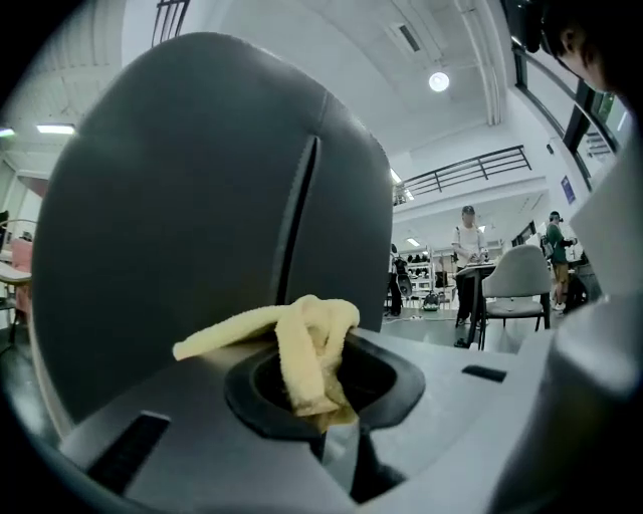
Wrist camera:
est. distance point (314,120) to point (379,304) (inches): 9.3
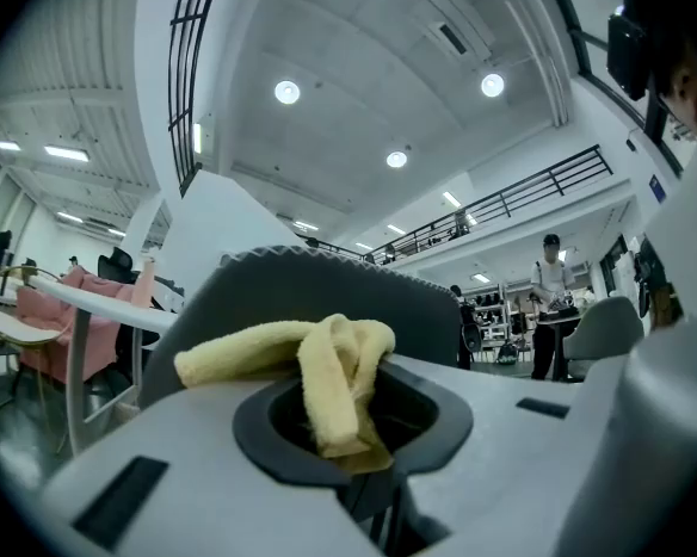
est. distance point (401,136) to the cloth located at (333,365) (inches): 252.0
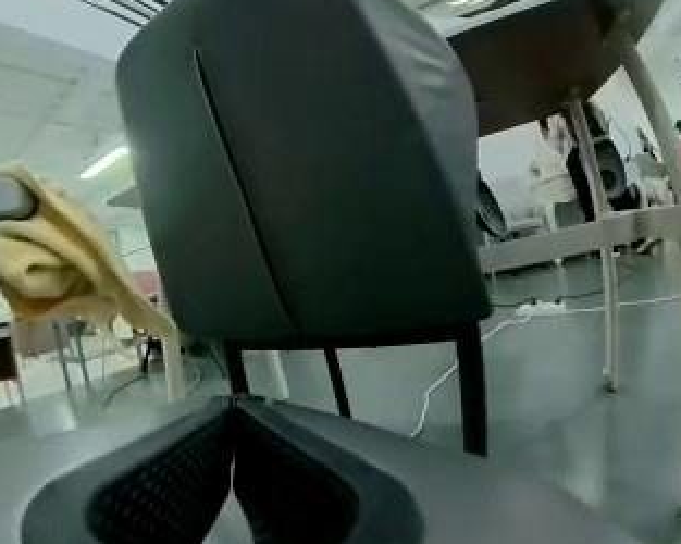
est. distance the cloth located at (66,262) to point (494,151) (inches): 152.4
